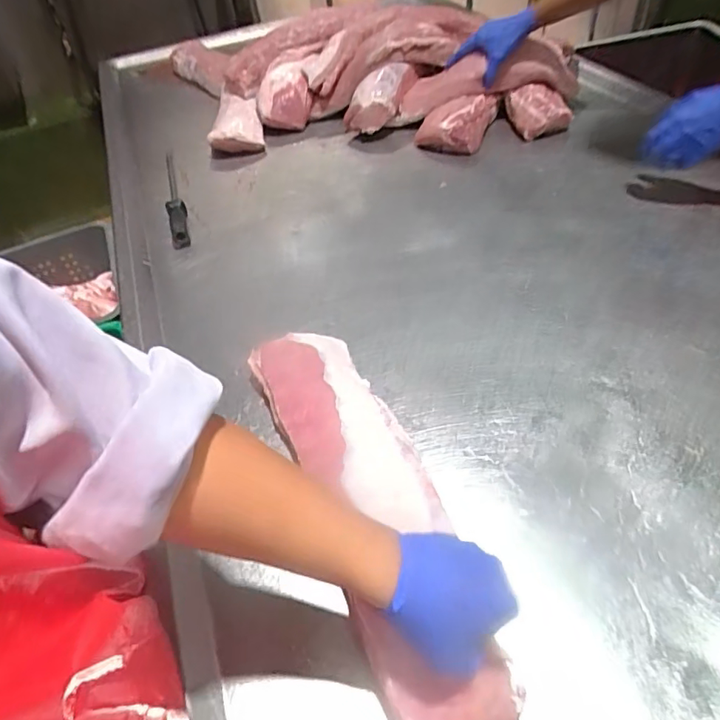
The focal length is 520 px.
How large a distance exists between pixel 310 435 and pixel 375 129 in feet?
3.01

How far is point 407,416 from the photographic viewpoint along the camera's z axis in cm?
65.2

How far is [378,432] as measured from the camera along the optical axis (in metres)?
0.60

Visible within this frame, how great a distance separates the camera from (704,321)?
729mm

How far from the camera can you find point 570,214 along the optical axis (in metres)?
0.95

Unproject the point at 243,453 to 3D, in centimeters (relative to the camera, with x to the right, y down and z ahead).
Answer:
(-7.5, 6.0, 33.5)

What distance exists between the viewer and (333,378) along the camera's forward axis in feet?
2.13

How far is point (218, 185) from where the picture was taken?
1149 millimetres

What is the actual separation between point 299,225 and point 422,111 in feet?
1.73

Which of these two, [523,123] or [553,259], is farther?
[523,123]

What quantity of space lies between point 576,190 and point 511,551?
2.579 feet

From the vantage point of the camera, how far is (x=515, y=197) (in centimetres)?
100.6

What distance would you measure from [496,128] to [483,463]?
3.267ft

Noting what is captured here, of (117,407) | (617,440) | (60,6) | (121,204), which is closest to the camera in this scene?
(117,407)

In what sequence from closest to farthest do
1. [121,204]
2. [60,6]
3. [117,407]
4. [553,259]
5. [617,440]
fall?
[117,407] < [617,440] < [553,259] < [121,204] < [60,6]

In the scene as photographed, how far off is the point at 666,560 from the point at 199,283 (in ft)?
2.56

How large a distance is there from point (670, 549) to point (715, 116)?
29.51 inches

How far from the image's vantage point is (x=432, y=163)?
3.733 feet

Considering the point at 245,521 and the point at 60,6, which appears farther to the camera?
the point at 60,6

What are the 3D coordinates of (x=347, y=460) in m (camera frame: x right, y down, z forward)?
(-0.014, 0.109, 0.564)

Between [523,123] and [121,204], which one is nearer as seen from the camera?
[121,204]

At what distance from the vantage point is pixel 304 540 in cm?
32.8

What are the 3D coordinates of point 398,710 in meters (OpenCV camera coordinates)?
(0.030, 0.270, 0.401)
